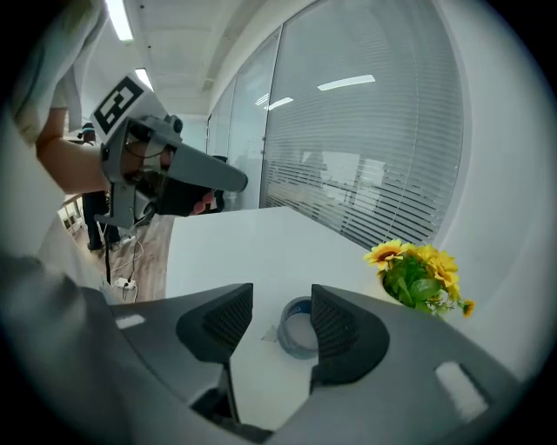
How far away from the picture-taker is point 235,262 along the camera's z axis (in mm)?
319

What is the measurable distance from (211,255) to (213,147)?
10.650 feet

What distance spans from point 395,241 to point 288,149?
74.3 cm

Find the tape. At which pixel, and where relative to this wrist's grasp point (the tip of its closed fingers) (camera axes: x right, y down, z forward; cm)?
[299, 327], offset (4.3, 13.8, 8.8)

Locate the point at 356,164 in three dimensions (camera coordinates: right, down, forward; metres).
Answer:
(0.306, -0.220, 0.458)

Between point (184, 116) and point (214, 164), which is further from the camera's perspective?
point (184, 116)

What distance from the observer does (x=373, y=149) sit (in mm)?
388

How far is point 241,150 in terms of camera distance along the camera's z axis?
4.288 ft

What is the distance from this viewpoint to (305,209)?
726mm

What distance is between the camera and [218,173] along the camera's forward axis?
0.11 metres

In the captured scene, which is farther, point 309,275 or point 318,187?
point 318,187

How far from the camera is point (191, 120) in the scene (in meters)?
3.10

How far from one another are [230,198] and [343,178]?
5.751ft

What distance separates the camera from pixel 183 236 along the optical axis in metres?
0.38

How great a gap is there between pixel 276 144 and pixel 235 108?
1197 millimetres

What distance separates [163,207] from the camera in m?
0.13

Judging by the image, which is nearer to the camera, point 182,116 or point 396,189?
point 396,189

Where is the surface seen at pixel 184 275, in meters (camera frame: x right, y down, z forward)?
(-0.220, 0.127, 0.251)
